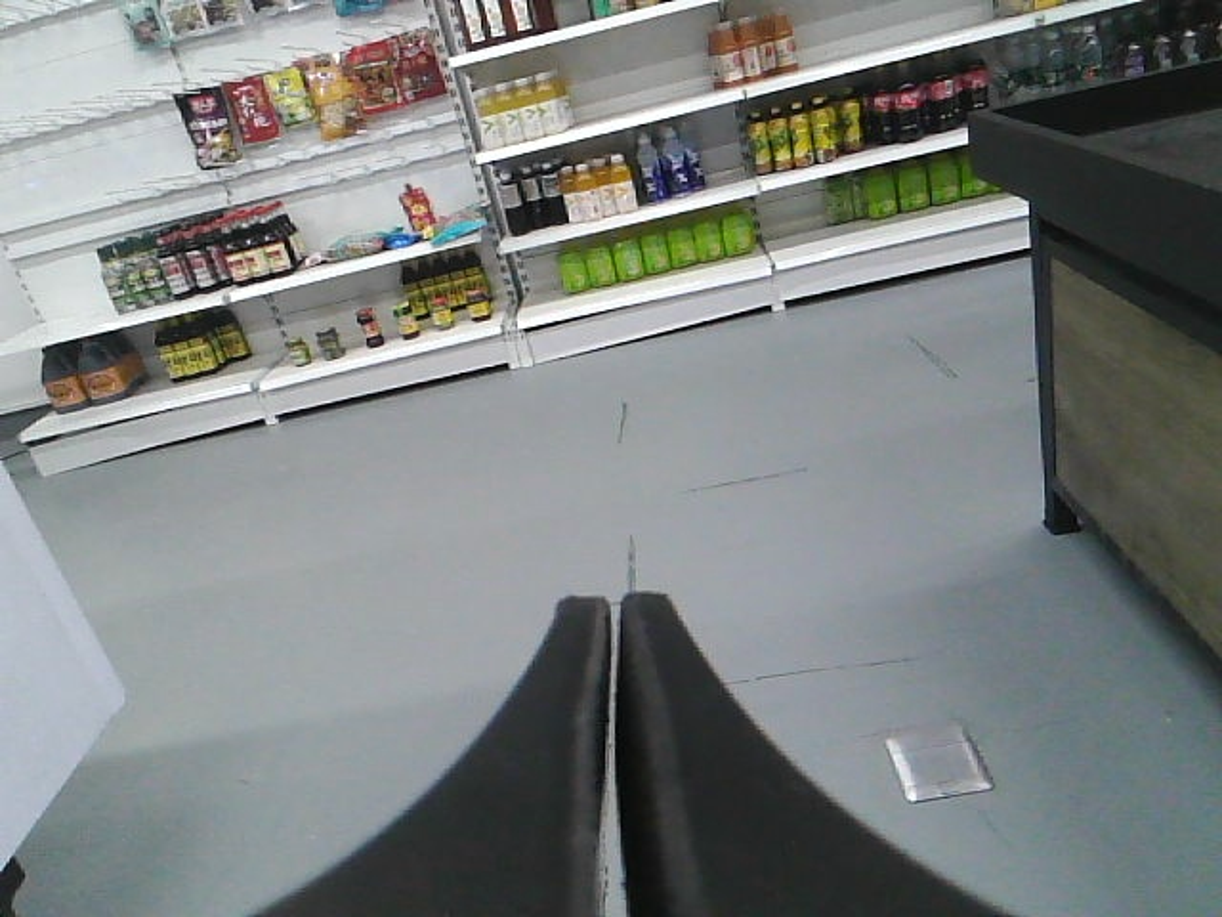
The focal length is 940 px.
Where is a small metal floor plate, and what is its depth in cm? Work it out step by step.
Position in the image: (936, 759)
Edge pixels: (896, 768), (979, 754)
Apparent size = sqrt((979 - 896)^2 + (768 - 754)^2) = 84 px
Actual size ≈ 11.3 cm
Distance from the camera = focal length * actual size / apparent size = 940 * 11.3 / 84 = 126.5 cm
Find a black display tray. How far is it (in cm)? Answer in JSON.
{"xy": [1114, 163], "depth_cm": 107.2}
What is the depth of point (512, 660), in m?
1.741
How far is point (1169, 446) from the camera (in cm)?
122.5
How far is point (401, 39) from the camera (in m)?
3.246
